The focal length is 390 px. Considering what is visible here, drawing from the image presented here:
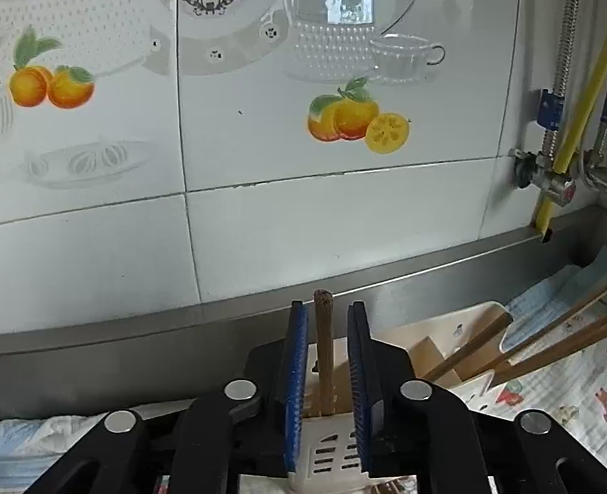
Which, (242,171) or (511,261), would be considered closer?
(242,171)

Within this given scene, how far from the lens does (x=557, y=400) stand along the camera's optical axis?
0.36 metres

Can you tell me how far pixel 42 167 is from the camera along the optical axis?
0.24 meters

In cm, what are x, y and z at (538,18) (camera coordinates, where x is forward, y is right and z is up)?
(32.1, 25.8, 24.8)

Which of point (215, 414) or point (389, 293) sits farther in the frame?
point (389, 293)

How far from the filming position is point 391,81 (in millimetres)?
305

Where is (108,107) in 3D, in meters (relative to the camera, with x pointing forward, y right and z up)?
(0.236, -0.137, 0.093)

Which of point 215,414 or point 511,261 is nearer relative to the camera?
point 215,414

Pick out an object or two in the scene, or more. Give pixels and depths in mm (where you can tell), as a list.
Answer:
- white slotted utensil holder (331, 462): 263 mm
- upright brown wooden chopstick (323, 344)

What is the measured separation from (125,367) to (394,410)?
0.31m

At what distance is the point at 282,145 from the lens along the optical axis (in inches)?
11.85

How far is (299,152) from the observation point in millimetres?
309

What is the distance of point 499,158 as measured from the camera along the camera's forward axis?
1.309 feet

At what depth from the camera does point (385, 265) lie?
407mm

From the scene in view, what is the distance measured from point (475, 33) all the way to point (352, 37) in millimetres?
136

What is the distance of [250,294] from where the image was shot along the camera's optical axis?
36.1 centimetres

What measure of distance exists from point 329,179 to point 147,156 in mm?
152

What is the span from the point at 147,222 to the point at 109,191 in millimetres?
40
